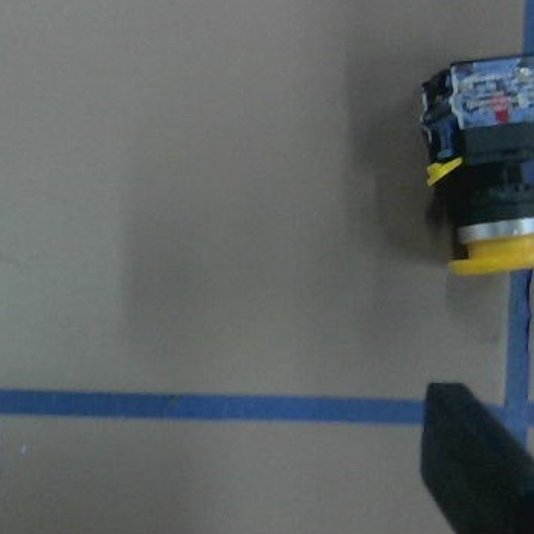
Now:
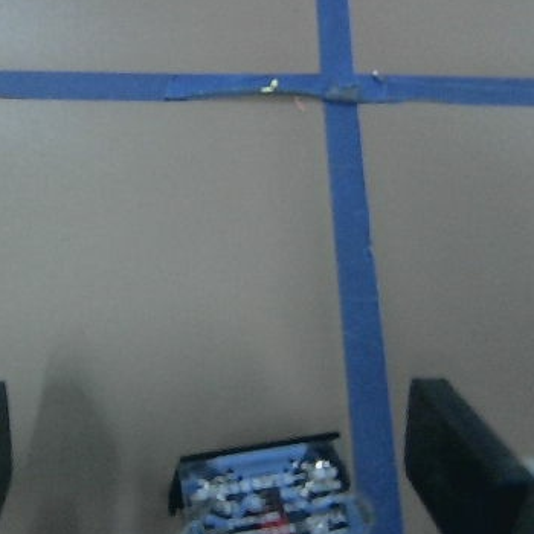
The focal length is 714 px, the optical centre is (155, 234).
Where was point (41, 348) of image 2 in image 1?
[341, 4]
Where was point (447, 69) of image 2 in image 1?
out of view
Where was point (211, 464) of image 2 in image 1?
[469, 66]
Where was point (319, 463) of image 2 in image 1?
[524, 68]
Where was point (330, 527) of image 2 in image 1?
[527, 99]
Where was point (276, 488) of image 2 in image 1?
[502, 80]
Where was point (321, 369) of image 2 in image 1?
[507, 25]
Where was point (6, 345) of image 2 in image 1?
[320, 1]
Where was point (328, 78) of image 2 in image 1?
out of view
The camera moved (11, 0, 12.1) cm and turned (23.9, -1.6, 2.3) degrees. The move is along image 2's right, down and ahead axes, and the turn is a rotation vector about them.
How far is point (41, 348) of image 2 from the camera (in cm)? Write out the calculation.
Same point in image 1: (341, 4)
Lens distortion: small
Without the rotation = (341, 4) rotated by (-23.9, 1.6, -2.3) degrees = (351, 302)
Shift in x = 351 - 41 = 310 px
Pixels from centre = 351 - 155 = 196 px
Depth = (focal length · move right - pixels from centre · move ahead) / shift = (714 · 11 - 196 · 12.1) / 310 = (7854 - 2371.6) / 310 = 5482.4 / 310 = 17.7 cm
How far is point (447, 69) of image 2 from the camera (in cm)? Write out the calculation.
Same point in image 1: out of view, so can't triangulate
Depth ≈ 21.3 cm
